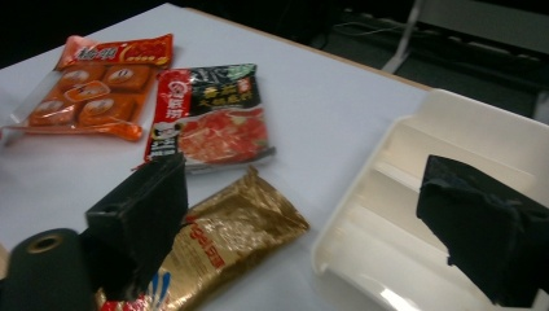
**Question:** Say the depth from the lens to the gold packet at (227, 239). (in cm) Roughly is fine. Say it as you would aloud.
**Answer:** twenty-five centimetres

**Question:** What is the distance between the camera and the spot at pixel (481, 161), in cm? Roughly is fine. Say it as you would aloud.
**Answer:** twenty-seven centimetres

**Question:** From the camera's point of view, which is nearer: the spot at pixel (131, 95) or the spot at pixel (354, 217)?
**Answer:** the spot at pixel (354, 217)

